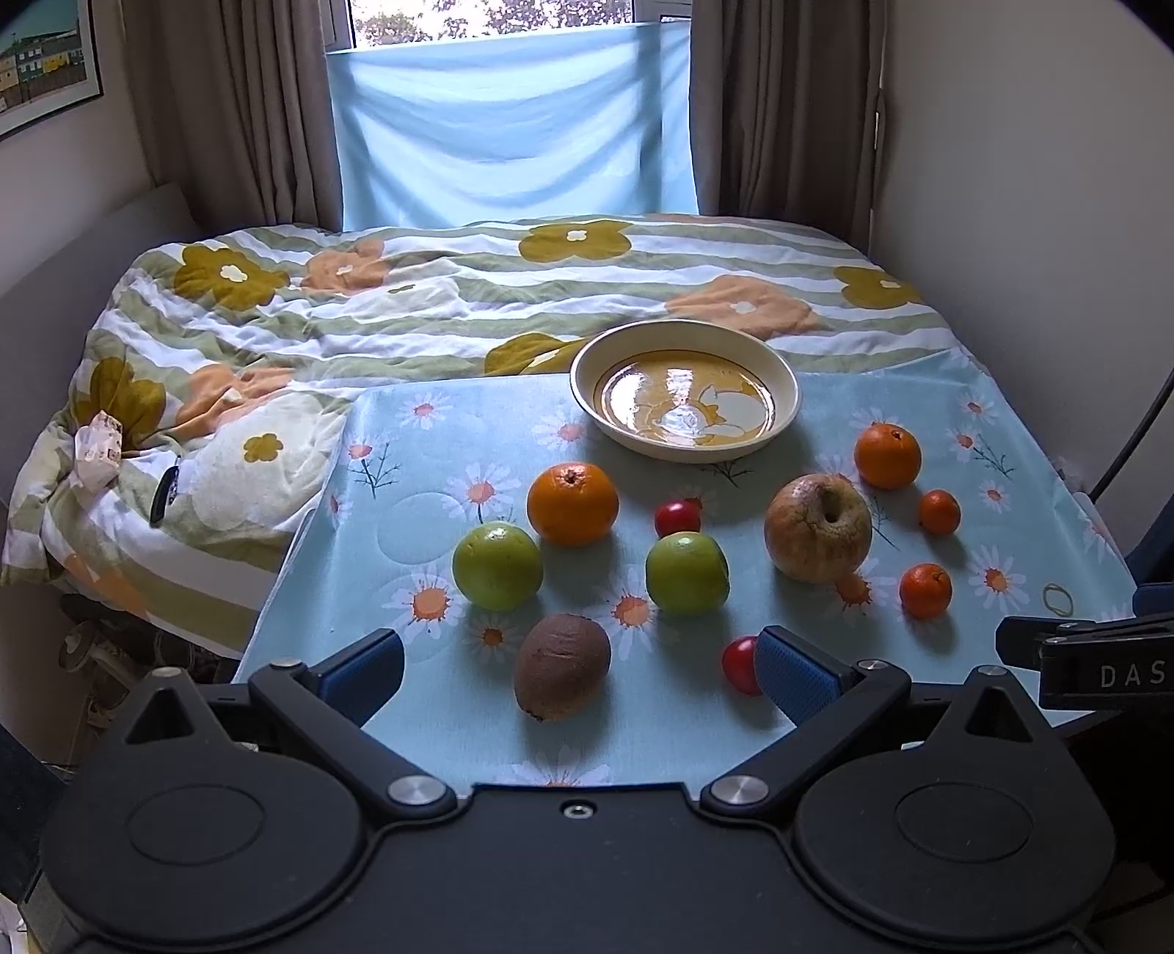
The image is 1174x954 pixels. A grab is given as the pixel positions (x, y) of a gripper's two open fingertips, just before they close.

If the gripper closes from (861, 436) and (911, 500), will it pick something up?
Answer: Yes

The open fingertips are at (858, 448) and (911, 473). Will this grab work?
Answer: No

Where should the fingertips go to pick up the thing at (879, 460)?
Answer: [[842, 445], [925, 487]]

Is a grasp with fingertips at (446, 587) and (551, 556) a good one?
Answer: Yes

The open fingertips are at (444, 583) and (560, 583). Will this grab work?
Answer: Yes

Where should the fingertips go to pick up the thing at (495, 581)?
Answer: [[443, 592], [558, 561]]

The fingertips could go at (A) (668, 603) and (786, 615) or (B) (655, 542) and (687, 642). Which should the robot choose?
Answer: B

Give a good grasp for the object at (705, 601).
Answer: [[629, 577], [744, 597]]

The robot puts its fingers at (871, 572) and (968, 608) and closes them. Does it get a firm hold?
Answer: Yes

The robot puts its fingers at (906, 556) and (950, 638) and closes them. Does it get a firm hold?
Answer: Yes

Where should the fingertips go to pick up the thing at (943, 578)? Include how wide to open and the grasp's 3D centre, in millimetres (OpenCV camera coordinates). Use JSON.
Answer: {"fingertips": [[892, 565], [956, 618]], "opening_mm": 63, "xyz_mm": [244, 58, 326]}

